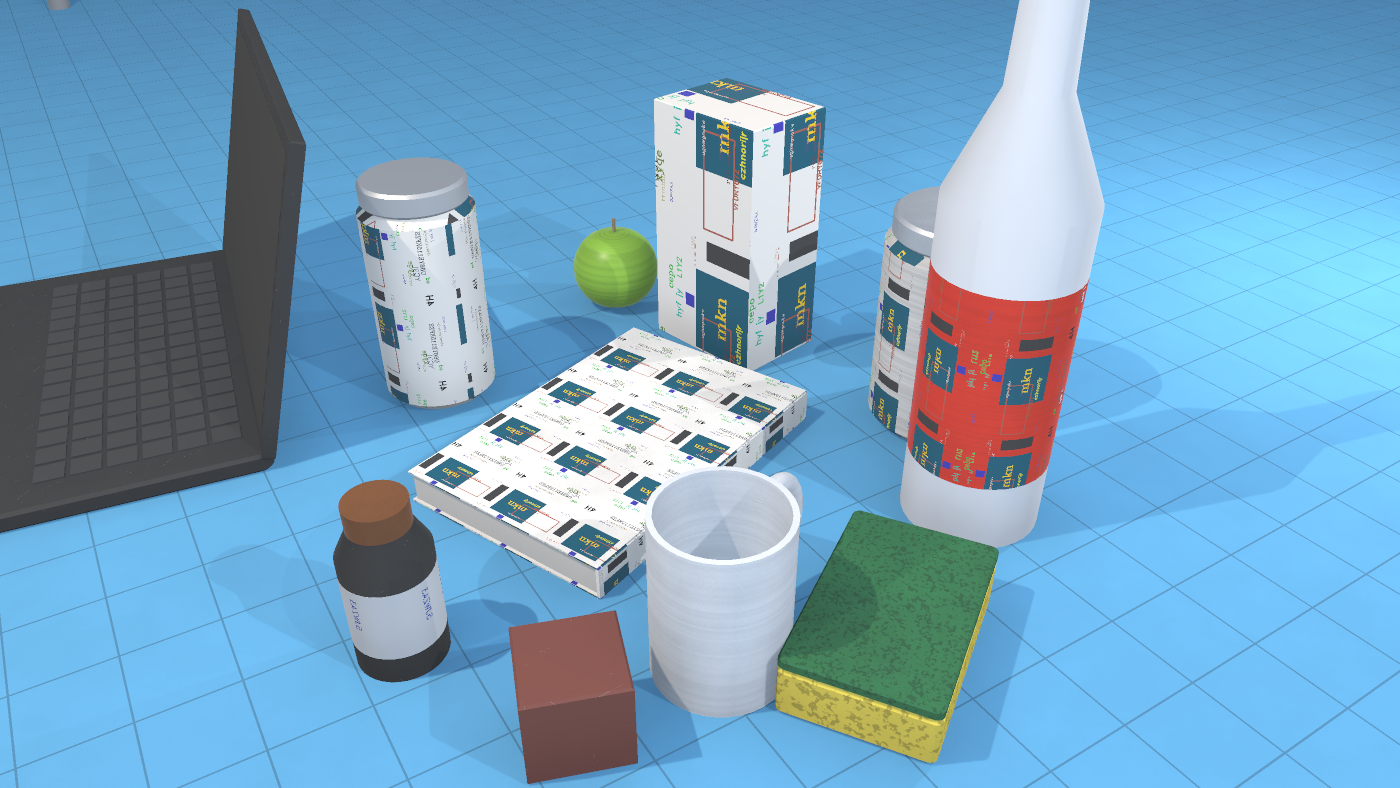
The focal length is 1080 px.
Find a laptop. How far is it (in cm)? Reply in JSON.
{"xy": [160, 341], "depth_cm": 74.0}
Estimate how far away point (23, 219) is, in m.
0.945
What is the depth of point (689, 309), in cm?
74.6
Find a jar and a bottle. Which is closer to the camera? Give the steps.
Jar: at (426, 280), depth ≈ 63.8 cm
Bottle: at (390, 584), depth ≈ 46.9 cm
Depths: 46.9 < 63.8
Closer to the camera: bottle
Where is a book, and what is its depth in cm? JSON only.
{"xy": [604, 453], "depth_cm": 61.7}
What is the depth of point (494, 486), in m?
0.591
